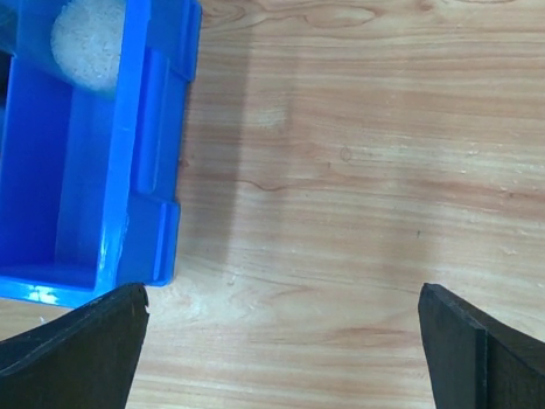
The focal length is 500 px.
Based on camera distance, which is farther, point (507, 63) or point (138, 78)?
point (507, 63)

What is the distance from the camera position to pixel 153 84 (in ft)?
0.888

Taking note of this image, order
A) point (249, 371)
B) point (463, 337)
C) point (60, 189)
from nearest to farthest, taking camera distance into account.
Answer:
1. point (463, 337)
2. point (249, 371)
3. point (60, 189)

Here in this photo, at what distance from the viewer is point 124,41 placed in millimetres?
259

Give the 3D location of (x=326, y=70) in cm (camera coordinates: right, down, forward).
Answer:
(3.5, -8.5, 32.1)

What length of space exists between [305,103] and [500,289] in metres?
0.165

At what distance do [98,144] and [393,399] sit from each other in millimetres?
255

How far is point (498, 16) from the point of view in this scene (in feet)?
0.984

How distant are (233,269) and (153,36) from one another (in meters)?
0.146

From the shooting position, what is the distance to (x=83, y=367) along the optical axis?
0.354ft

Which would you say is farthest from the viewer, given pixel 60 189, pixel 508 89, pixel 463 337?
pixel 60 189

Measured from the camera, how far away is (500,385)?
8.5 cm

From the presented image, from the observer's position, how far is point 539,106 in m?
0.291

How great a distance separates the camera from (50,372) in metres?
0.094

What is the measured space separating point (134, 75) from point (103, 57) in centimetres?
4.6

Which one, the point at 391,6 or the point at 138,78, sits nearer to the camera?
the point at 138,78

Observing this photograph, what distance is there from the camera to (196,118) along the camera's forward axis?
338mm

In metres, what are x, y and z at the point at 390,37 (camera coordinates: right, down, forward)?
(0.074, -0.104, 0.314)

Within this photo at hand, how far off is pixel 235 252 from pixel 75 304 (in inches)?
4.14

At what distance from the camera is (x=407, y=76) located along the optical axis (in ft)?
1.015

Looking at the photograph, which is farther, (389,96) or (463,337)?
(389,96)

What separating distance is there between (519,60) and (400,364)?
197mm

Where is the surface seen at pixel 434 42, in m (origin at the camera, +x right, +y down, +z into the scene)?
(0.100, -0.099, 0.307)
